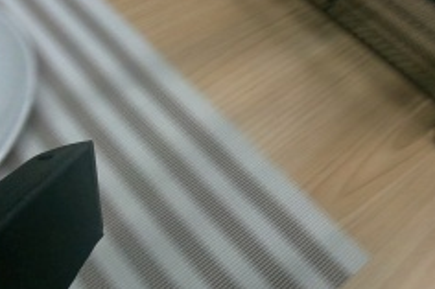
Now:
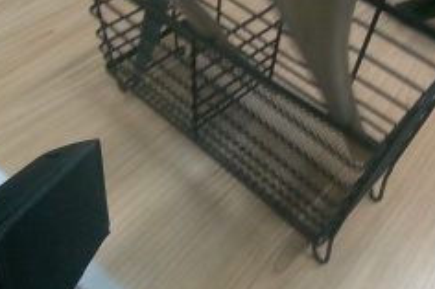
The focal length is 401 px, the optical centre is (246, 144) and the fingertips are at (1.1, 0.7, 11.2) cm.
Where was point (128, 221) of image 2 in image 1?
[250, 85]
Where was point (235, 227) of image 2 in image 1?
[356, 103]
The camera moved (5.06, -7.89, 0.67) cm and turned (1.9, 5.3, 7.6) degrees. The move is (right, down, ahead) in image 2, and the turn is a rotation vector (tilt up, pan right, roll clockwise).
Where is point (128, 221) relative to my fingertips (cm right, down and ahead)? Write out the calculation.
Same point in image 1: (250, 85)
Lens distortion: small
With the camera's turn undone = (250, 85) rotated by (-1.9, -5.3, -7.6) degrees = (206, 101)
Shift in y = 101 - 221 = -120 px
Pixels from centre = 101 - 144 = -43 px
Depth = (focal length * move down - pixels from centre * move ahead) / shift = (401 * (-7.89) - (-43) * 0.67) / (-120) = (-3163.89 - (-28.81)) / (-120) = -3135.08 / (-120) = 26.1 cm
Right of the camera = (x - centre x) * depth / focal length = (128 - 246) * 26.1 / 401 = -7.7 cm
Down from the camera = (y - centre y) * depth / focal length = (221 - 144) * 26.1 / 401 = 5.0 cm
From the fingertips = (right, down, depth) - fingertips = (-7.7, 5.0, 26.1) - (1.1, 0.7, 11.2) = (-8.8, 4.3, 14.9) cm
Would closing now pinch that exact spot? no
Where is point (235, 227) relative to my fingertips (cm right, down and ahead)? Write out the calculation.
Same point in image 1: (356, 103)
Lens distortion: small
With the camera's turn undone = (356, 103) rotated by (-1.9, -5.3, -7.6) degrees = (311, 106)
Shift in y = 106 - 227 = -121 px
Pixels from centre = 106 - 144 = -38 px
Depth = (focal length * move down - pixels from centre * move ahead) / shift = (401 * (-7.89) - (-38) * 0.67) / (-121) = (-3163.89 - (-25.46)) / (-121) = -3138.43 / (-121) = 25.9 cm
Right of the camera = (x - centre x) * depth / focal length = (235 - 246) * 25.9 / 401 = -0.7 cm
Down from the camera = (y - centre y) * depth / focal length = (227 - 144) * 25.9 / 401 = 5.4 cm
From the fingertips = (right, down, depth) - fingertips = (-0.7, 5.4, 25.9) - (1.1, 0.7, 11.2) = (-1.8, 4.7, 14.7) cm
Would closing now pinch that exact spot? no
